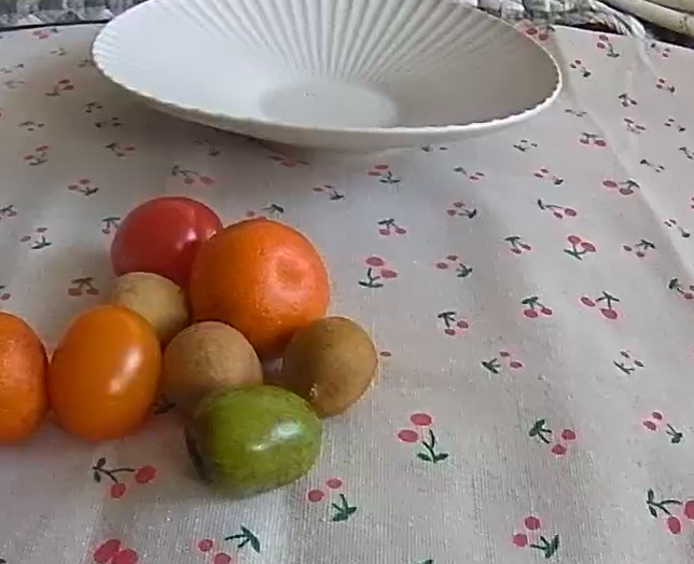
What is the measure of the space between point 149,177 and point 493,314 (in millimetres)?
152

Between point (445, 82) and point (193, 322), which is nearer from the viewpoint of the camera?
point (193, 322)

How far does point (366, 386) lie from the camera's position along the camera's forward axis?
22.3cm

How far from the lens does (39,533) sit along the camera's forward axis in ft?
0.605

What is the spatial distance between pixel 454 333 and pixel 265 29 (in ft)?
0.776

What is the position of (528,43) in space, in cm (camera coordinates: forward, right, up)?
(39.5, 9.6, 12.3)

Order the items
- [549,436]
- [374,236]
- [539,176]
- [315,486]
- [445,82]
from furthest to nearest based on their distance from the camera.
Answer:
[445,82] → [539,176] → [374,236] → [549,436] → [315,486]

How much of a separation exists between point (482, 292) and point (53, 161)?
19.2cm

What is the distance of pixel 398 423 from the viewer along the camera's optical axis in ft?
0.740

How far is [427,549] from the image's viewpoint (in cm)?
19.1

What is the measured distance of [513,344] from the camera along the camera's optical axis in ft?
0.842

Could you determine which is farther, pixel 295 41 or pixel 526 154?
pixel 295 41

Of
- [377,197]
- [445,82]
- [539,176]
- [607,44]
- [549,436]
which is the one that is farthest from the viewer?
[607,44]

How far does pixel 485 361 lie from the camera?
25.0 centimetres

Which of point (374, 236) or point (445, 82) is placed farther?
point (445, 82)

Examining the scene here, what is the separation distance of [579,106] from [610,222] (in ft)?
0.407

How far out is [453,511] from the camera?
20.2 centimetres

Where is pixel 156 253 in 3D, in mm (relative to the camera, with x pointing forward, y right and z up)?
(250, -60, 9)

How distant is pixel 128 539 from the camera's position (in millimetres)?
185

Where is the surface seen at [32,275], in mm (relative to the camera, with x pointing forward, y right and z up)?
(268, -109, 4)

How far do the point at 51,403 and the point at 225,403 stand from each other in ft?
0.168

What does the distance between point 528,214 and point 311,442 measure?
0.562ft

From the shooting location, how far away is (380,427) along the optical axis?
224 millimetres
